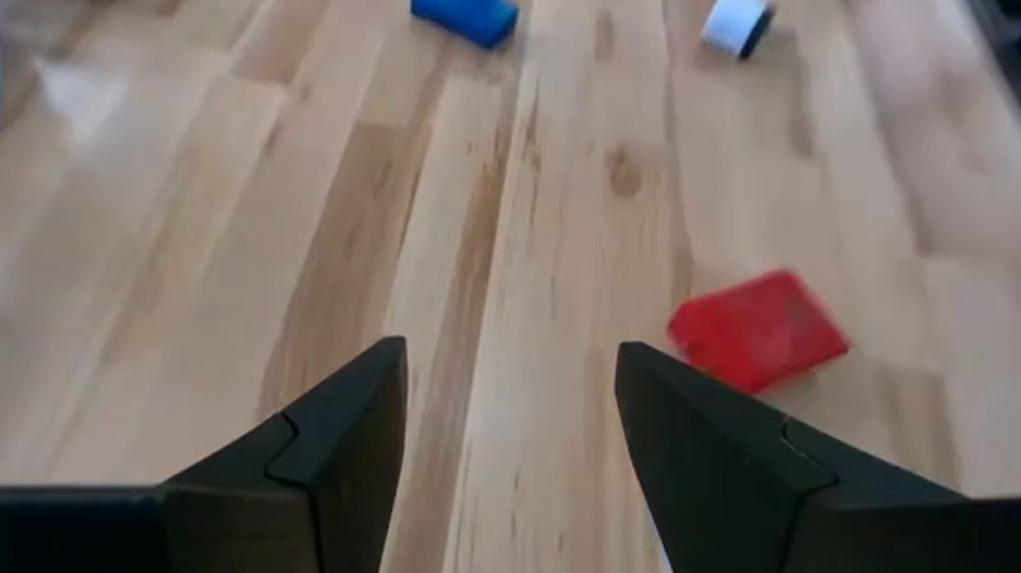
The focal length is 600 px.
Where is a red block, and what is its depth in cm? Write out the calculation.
Pixel: (756, 334)
Edge pixels: (735, 286), (776, 381)
Span in the image = sqrt((776 - 735)^2 + (381 - 286)^2) = 103 px
Actual span: about 4.3 cm
Distance = focal length * actual span / span in the image = 600 * 4.3 / 103 = 25.0 cm
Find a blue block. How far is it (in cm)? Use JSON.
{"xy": [452, 2], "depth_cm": 37.1}
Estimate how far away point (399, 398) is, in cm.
9.7
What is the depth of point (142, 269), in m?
0.275
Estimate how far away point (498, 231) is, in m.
0.300
